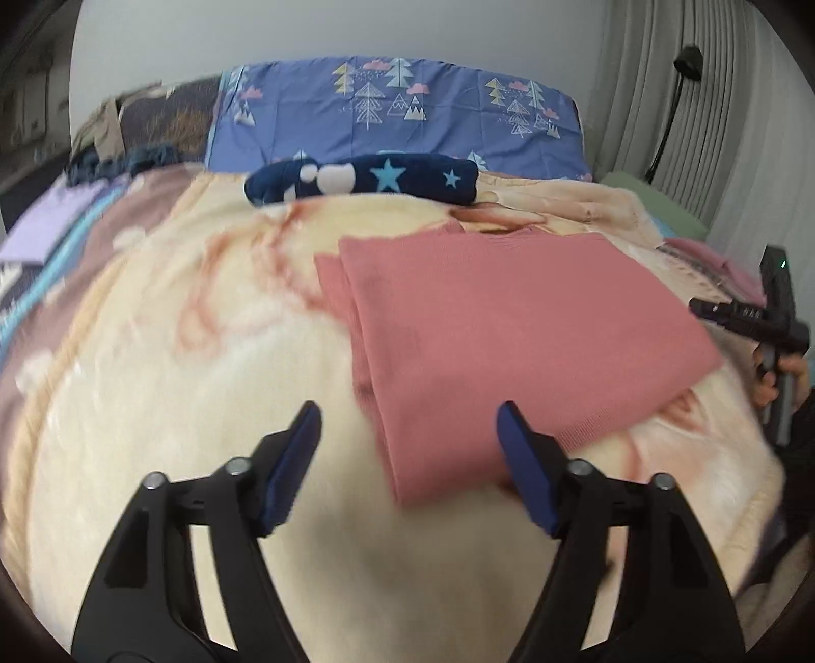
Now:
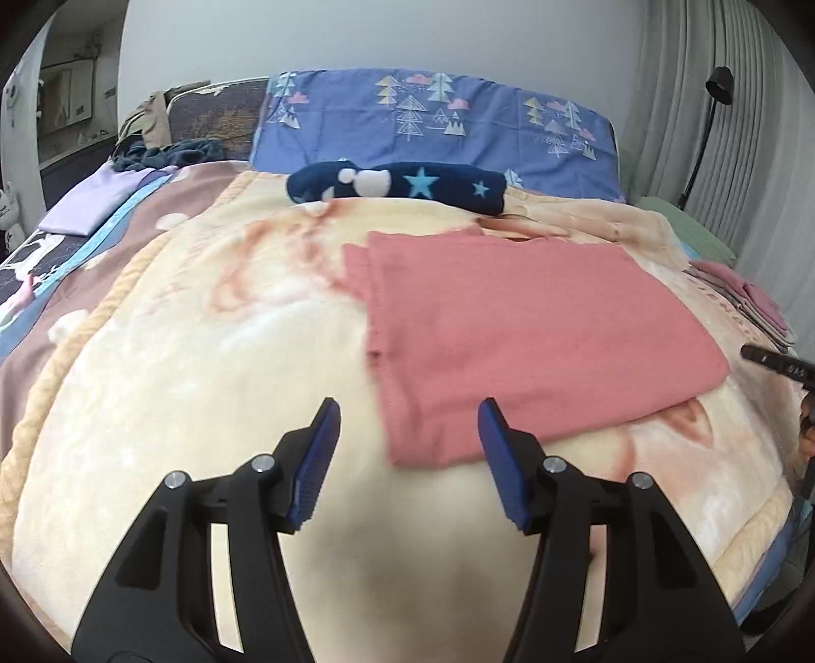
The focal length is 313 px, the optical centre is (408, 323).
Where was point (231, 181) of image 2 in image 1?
[187, 187]
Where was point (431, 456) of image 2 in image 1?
[444, 493]
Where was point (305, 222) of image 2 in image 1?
[270, 229]
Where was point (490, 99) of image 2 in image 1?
[451, 82]
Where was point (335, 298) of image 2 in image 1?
[312, 319]
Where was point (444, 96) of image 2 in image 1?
[403, 81]
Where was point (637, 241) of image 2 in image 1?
[610, 220]
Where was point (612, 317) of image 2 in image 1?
[601, 311]
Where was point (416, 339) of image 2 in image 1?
[407, 361]
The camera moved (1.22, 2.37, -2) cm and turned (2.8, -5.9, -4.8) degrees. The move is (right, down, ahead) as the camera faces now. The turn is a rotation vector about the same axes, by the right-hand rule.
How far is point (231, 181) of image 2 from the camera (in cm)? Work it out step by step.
Match in image 1: (187, 187)
Lens distortion: too large to triangulate
Depth: about 58.6 cm
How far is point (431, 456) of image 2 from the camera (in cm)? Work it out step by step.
Match in image 1: (444, 493)
Lens distortion: too large to triangulate
Depth: about 15.2 cm
